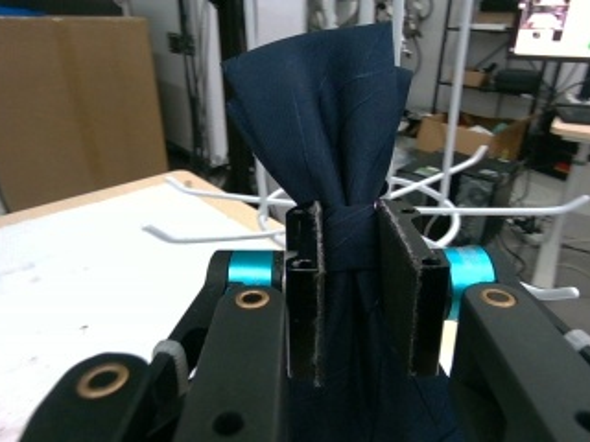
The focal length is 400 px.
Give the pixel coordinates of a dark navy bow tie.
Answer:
[323,111]

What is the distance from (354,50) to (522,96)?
9.415 feet

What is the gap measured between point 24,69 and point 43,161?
391mm

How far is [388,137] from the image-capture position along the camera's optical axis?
110 mm

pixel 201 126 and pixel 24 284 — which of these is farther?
pixel 201 126

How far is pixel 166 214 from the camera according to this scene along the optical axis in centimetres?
64.3

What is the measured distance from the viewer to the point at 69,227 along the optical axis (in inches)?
23.86

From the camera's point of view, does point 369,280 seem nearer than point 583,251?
Yes

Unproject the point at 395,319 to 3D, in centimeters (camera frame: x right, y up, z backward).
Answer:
(2.3, -2.2, -8.9)

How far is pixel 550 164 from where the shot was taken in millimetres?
2417

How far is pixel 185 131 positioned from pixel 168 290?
6.880 ft

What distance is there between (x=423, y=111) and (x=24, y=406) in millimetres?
3159

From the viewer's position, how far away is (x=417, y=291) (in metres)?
0.08

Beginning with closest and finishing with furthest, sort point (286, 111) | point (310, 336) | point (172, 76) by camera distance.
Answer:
point (310, 336)
point (286, 111)
point (172, 76)

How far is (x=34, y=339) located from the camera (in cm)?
40.2

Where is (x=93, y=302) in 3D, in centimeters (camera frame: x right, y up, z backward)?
(-22.4, -9.1, -45.2)

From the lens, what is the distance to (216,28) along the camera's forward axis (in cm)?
141.2

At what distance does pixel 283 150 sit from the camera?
0.358 ft
